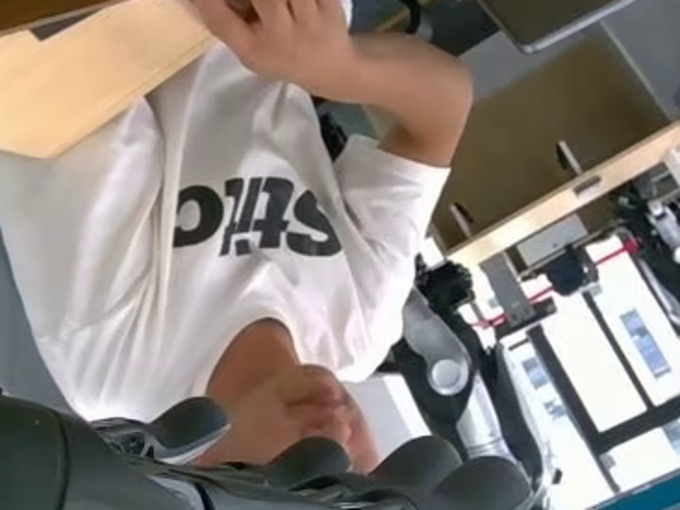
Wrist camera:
How far does the camera sit from point (258, 306)? Measure in centimetres. Round it. About 75 centimetres.
Is point (214, 232) more distant from the camera than 100 centimetres? (Y/N) N.
Say the depth of point (50, 290). Measure in centimetres. Round it. About 72 centimetres.
What distance separates point (80, 167) from the camera? Measure in centimetres. Round it. About 72 centimetres.
Is it point (0, 4) or point (215, 214) that's farther from the camera? Point (215, 214).
What's the z-distance of point (189, 364) from the camera? Measure in centimetres. Round it. About 74 centimetres.
